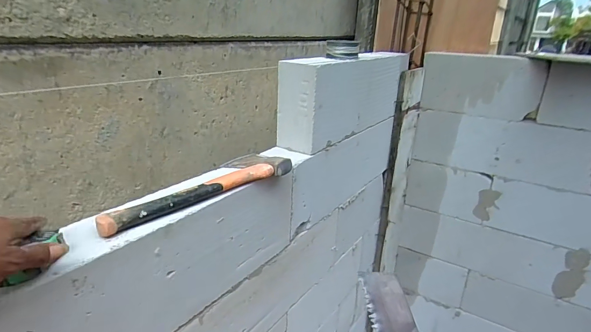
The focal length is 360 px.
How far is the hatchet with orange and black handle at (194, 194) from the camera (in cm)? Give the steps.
Opposite edges: (95, 226), (285, 158)
True span ≈ 34.4 cm
Span in the image = √((285 − 95)² + (226 − 158)²) = 202 px
Distance = focal length × true span / span in the image = 360 × 34.4 / 202 = 61.3 cm
